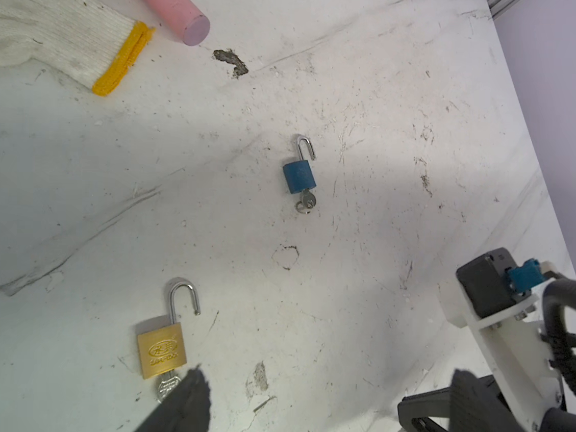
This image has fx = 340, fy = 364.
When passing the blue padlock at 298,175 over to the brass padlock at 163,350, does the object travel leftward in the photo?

Yes.

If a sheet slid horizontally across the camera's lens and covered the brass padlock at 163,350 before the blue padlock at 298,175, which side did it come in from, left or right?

Left.

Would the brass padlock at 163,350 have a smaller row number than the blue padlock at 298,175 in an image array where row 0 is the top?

No.

